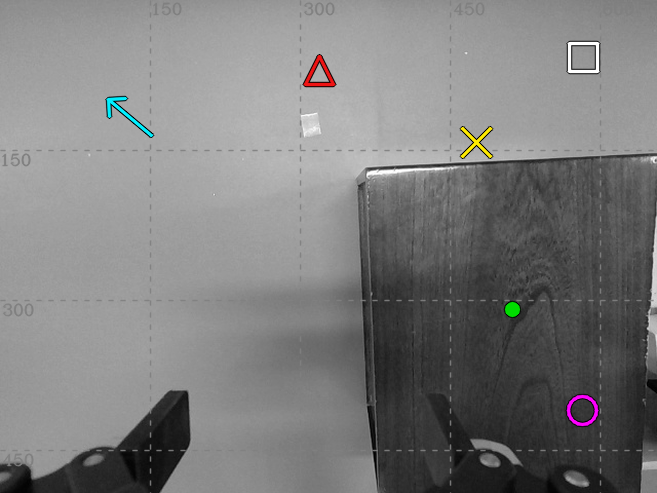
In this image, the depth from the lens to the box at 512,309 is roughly 0.361 m.
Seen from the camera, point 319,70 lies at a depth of 0.533 m.
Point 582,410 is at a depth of 0.374 m.
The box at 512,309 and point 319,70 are 0.388 m apart.
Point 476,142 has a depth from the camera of 0.544 m.
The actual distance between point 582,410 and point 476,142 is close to 0.347 m.
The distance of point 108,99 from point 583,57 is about 0.645 m.
